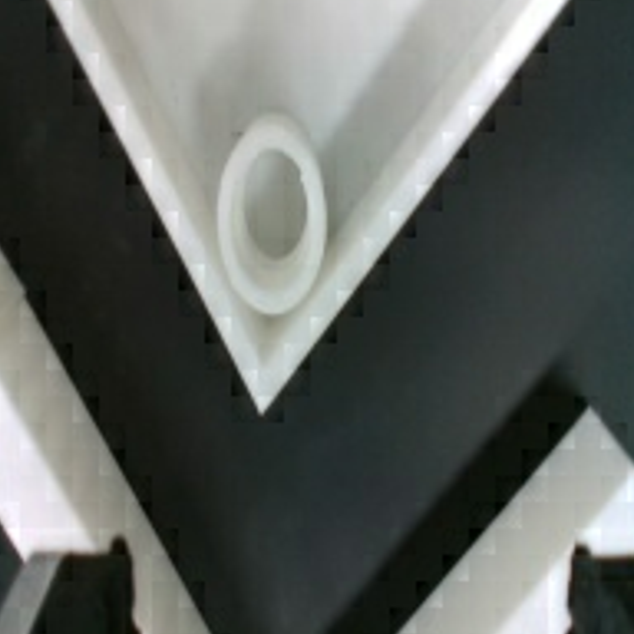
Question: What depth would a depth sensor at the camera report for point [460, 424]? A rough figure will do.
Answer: Roughly 20 cm from the viewpoint.

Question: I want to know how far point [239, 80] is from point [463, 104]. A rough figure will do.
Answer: approx 7 cm

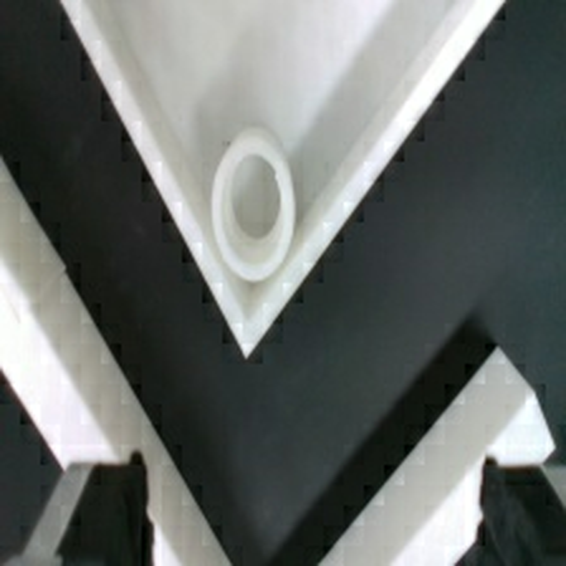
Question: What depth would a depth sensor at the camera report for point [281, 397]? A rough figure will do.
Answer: Roughly 20 cm from the viewpoint.

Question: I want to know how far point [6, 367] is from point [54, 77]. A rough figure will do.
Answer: approx 7 cm

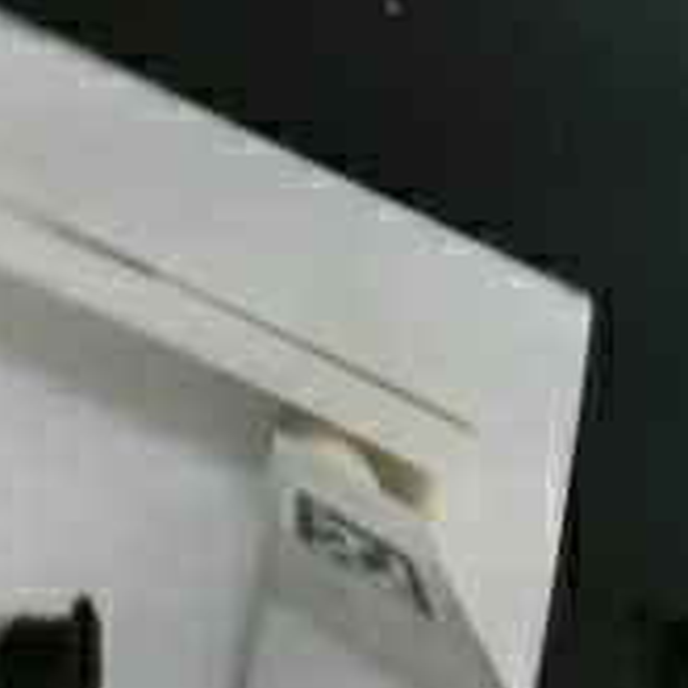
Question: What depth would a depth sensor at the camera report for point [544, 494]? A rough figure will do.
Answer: Roughly 13 cm from the viewpoint.

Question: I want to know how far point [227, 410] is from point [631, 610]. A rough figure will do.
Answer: approx 10 cm

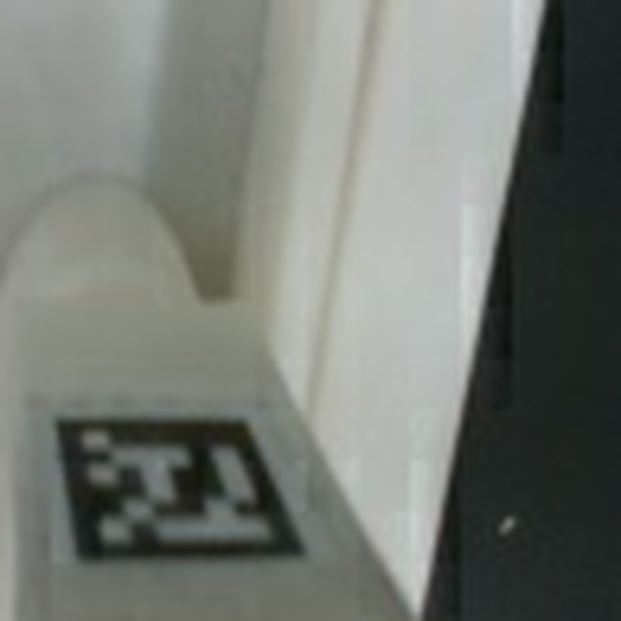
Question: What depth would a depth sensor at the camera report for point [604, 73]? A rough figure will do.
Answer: Roughly 17 cm from the viewpoint.

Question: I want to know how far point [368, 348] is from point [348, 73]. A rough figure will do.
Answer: approx 2 cm

